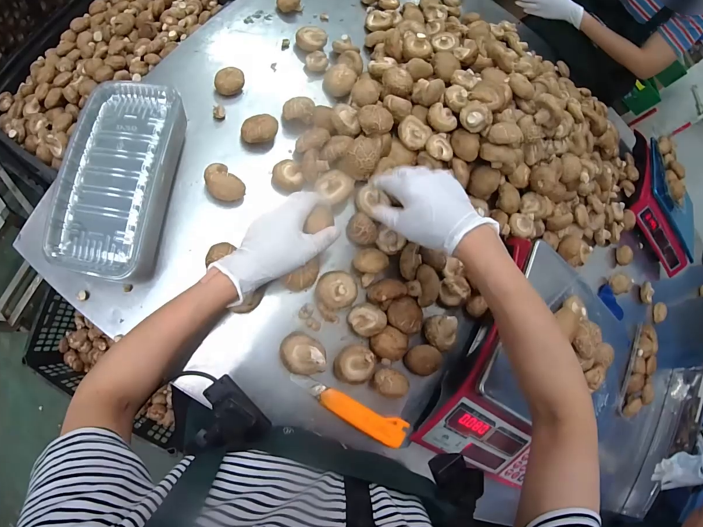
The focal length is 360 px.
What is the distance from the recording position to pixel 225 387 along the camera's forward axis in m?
0.318

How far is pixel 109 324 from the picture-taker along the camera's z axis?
362 millimetres

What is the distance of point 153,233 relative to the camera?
358mm

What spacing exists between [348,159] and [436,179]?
4.78 inches

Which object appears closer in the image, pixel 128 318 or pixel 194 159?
pixel 128 318

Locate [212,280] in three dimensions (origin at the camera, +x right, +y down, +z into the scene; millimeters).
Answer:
(-136, 18, 335)

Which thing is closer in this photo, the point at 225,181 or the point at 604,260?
the point at 225,181

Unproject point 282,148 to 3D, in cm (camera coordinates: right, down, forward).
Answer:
(-9.5, -16.0, 46.9)

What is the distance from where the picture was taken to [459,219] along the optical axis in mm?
323

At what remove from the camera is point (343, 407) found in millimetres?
415

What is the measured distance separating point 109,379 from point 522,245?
0.525 metres

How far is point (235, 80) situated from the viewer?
0.436 meters

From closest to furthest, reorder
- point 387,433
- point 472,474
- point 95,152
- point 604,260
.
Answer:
point 472,474
point 95,152
point 387,433
point 604,260

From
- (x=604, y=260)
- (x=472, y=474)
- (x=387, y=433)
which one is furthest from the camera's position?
(x=604, y=260)

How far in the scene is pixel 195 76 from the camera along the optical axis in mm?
438

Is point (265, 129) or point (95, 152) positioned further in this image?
point (265, 129)

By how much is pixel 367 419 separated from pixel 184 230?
330mm

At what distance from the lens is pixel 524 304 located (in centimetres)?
29.8

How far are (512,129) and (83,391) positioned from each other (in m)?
0.580

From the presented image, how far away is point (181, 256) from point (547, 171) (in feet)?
1.771

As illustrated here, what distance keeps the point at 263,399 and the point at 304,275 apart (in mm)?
160

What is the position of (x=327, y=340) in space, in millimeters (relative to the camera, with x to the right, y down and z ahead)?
(-29, 97, 441)

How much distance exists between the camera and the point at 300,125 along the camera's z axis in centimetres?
47.6
